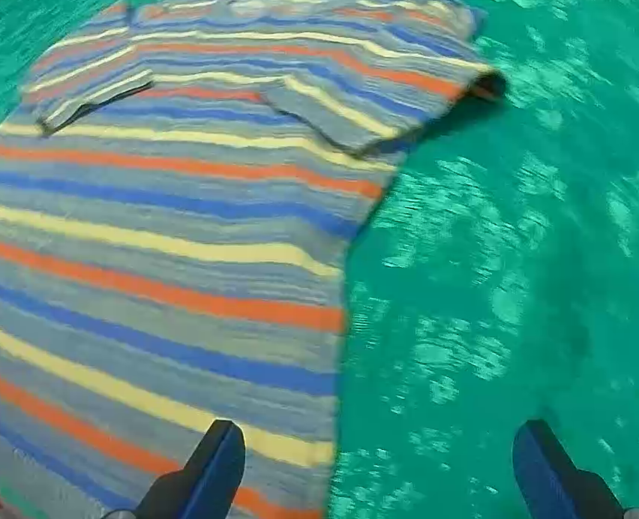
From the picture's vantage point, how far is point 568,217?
23.9 centimetres

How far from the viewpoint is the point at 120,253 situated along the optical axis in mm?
247

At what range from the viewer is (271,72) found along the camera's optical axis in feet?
1.127

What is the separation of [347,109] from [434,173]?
0.257 feet

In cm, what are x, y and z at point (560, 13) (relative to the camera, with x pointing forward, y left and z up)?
(41.2, -25.5, 28.4)

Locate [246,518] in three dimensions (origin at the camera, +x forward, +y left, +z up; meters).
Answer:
(0.164, 0.032, -0.103)

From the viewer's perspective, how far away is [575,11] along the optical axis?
0.419 meters

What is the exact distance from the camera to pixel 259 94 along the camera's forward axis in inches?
12.70

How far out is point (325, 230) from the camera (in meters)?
0.234

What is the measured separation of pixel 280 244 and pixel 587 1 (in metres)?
0.520

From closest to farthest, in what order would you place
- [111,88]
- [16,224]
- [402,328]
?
[402,328] → [16,224] → [111,88]

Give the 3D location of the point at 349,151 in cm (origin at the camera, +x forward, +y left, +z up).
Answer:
(27.5, -1.7, 6.5)

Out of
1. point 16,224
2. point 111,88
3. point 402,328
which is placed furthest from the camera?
point 111,88

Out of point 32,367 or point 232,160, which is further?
point 232,160

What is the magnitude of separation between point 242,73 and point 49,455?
29.6cm

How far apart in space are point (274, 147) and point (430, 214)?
0.106m

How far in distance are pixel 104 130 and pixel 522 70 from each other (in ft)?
1.093

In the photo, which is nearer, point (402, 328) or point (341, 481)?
point (341, 481)

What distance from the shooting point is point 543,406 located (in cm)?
17.9

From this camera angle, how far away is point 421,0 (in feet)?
1.391

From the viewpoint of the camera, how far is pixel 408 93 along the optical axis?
1.004 ft

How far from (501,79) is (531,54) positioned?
0.078 meters

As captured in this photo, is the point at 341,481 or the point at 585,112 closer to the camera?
the point at 341,481
